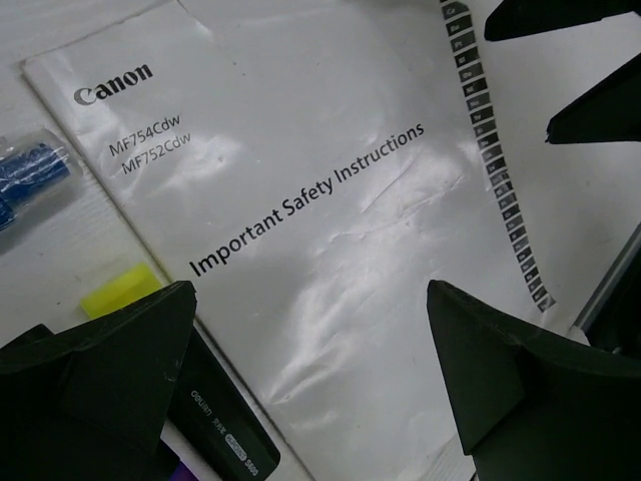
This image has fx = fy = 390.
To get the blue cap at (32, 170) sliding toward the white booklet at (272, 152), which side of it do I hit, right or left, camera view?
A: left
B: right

A

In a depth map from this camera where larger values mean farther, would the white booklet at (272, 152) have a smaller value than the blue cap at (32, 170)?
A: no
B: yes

A

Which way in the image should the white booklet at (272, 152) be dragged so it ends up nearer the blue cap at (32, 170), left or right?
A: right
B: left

B

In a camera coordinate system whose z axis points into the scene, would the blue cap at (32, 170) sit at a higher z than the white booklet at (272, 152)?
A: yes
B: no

B

